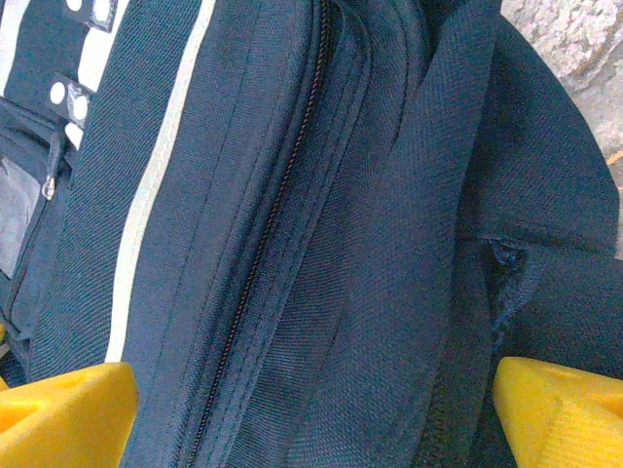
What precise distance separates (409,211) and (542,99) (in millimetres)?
51

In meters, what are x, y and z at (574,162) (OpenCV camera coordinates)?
(0.067, -0.019, 0.097)

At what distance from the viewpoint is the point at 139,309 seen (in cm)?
13.9

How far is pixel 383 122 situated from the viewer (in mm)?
101

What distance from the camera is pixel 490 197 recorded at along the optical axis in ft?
0.312

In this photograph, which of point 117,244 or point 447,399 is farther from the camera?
point 117,244

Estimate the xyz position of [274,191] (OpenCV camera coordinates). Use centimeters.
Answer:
(-1.1, -1.2, 10.8)

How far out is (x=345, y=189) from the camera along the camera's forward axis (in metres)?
0.105

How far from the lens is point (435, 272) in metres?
0.084

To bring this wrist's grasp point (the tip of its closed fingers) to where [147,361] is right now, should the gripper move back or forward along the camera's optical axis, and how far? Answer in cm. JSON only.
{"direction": "forward", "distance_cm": 3.9}

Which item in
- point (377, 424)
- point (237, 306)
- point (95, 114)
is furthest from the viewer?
point (95, 114)

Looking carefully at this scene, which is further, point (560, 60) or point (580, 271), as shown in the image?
point (560, 60)

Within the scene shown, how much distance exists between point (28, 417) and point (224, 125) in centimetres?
9.0

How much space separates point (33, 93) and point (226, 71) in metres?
0.237

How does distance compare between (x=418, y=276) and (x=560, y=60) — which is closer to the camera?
(x=418, y=276)

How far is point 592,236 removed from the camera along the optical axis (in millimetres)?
93

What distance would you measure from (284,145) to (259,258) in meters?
0.033

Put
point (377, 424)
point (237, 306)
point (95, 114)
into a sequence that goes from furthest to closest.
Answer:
point (95, 114) > point (237, 306) > point (377, 424)

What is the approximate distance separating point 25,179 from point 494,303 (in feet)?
1.054

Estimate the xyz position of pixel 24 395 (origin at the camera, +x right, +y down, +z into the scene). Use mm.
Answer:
(-56, 31, 74)

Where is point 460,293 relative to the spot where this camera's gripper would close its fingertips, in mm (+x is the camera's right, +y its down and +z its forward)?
(36, -20, 2)

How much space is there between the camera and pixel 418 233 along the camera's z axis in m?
0.086

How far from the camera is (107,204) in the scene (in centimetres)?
15.3

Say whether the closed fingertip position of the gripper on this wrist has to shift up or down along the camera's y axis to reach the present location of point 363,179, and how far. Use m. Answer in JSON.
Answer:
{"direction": "up", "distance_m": 0.050}

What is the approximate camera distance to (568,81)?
11.6 centimetres

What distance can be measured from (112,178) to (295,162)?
0.088 metres

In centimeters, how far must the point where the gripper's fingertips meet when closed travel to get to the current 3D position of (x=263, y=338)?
2.4
